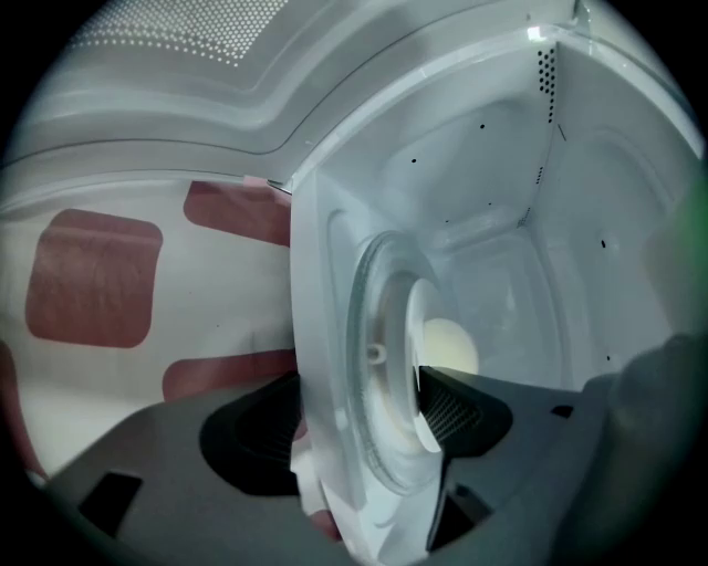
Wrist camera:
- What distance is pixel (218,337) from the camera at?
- It's 73 millimetres away.
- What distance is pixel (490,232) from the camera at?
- It's 216 millimetres away.
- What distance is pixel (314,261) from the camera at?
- It's 84 millimetres away.
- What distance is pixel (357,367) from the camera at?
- It's 79 millimetres away.
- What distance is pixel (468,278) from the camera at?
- It's 254 millimetres away.
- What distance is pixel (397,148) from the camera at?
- It's 97 millimetres away.
